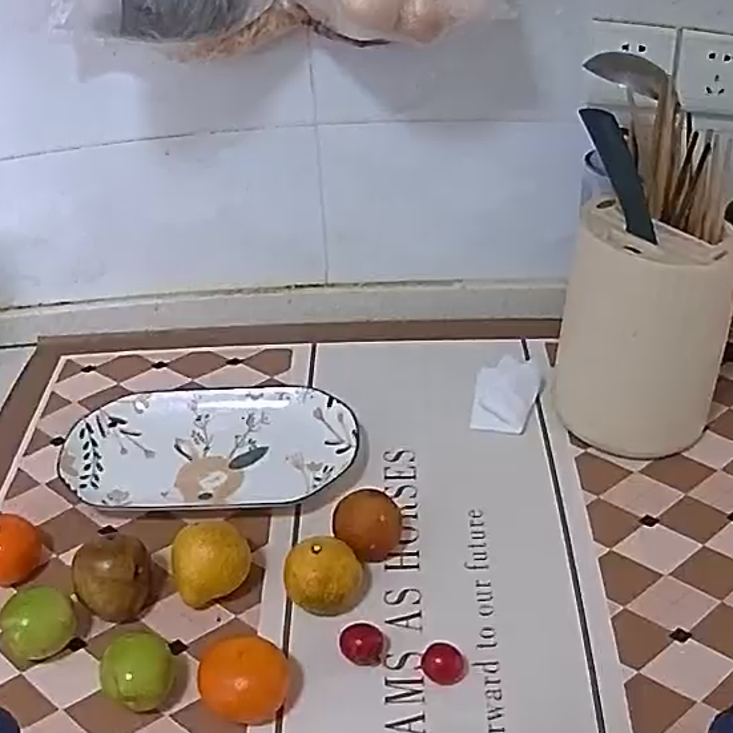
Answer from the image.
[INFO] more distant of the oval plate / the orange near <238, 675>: the oval plate
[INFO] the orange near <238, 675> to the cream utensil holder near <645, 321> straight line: 42 cm
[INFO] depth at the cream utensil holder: 64 cm
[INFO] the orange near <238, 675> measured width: 6 cm
